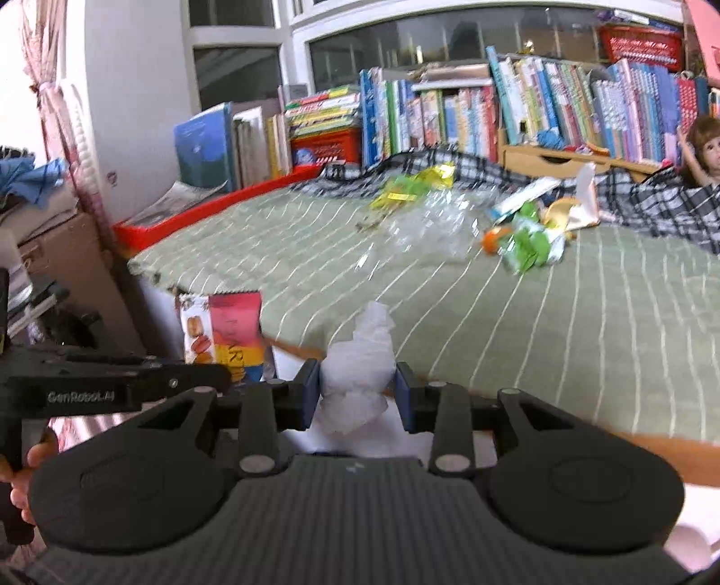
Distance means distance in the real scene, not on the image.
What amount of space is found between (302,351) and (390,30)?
1077mm

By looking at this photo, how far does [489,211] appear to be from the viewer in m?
0.38

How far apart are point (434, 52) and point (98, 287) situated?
1.15 meters

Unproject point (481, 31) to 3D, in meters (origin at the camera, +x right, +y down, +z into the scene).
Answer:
(0.371, -0.762, 0.729)

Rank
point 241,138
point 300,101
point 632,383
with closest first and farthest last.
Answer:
point 632,383 < point 241,138 < point 300,101

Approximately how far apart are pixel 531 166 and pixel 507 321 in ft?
1.73

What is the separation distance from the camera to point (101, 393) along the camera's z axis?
11.0 cm

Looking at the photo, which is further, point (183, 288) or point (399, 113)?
point (399, 113)

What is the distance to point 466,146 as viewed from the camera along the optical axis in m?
0.72

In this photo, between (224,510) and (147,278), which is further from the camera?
(147,278)

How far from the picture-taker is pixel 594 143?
553mm

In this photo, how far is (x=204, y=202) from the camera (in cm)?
64.1

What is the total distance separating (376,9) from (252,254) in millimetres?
905

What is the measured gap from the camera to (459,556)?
0.03 metres

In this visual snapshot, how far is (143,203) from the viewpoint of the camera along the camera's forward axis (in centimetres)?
72.8

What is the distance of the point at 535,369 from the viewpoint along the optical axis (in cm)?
19.7

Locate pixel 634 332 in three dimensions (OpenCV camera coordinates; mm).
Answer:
(228, 37, 203)

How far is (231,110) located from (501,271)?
27.24 inches

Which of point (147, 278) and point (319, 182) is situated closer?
point (147, 278)

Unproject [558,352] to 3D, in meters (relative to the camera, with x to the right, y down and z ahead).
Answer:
(0.145, 0.046, 0.206)

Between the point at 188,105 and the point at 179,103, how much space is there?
0.03 m

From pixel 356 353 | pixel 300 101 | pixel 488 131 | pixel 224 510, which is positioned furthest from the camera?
pixel 300 101

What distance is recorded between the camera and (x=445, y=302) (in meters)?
0.28
